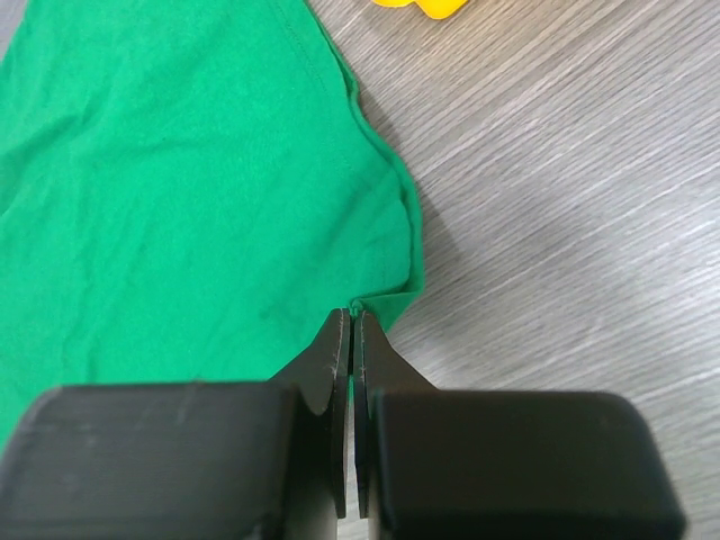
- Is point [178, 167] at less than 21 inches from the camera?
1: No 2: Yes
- 2
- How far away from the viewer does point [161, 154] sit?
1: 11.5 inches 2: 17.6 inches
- 1
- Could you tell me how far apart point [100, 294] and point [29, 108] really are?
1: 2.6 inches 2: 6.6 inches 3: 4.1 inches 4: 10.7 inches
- 2
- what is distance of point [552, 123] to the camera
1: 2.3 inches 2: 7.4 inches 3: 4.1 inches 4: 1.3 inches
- 2
